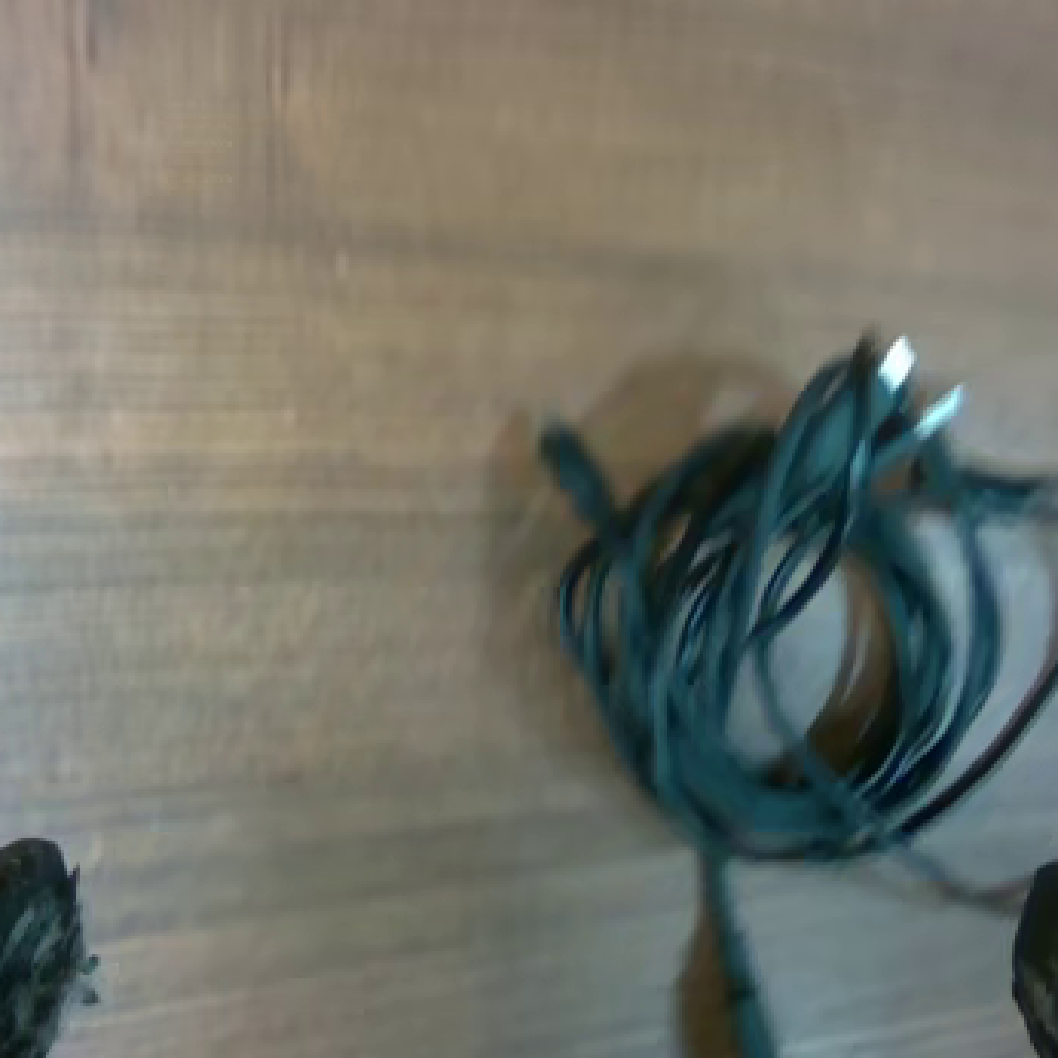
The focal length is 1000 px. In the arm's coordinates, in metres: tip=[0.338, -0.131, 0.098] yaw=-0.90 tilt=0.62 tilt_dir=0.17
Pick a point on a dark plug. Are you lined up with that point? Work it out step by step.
Dark plug: at (561, 460)
Going straight down, the gripper lands at: (377, 757)
Offset right in the picture ≈ 0.037 m
Offset up in the picture ≈ 0.063 m
Picture right, in the arm's axes = (cos(yaw), sin(yaw)) = (cos(-0.90), sin(-0.90)) = (0.622, -0.783)
Picture up, in the arm's axes = (-sin(yaw), cos(yaw)) = (0.783, 0.622)
Move = offset right × picture right + offset up × picture up = 0.037 × (0.622, -0.783) + 0.063 × (0.783, 0.622) = (0.072, 0.010) m
Goal = tip + move = (0.338, -0.131) + (0.072, 0.010) = (0.410, -0.121) m
Length of the move = √(0.072² + 0.010²) = 0.073 m
Lined up (within 0.02 m)? 0.073 ≥ 0.02, so no
